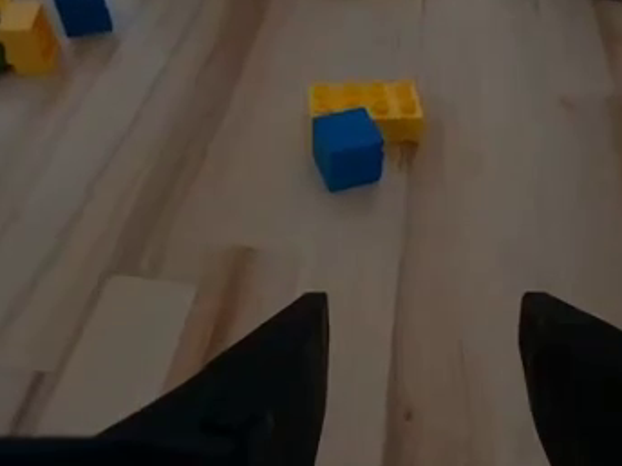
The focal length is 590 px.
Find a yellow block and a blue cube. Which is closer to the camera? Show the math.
Yellow block: at (391, 100), depth: about 33.7 cm
Blue cube: at (346, 134), depth: about 30.3 cm
Compare the depths: 30.3 < 33.7
Closer: blue cube
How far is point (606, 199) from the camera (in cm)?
32.7
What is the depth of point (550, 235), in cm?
30.7
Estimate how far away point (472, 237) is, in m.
0.303
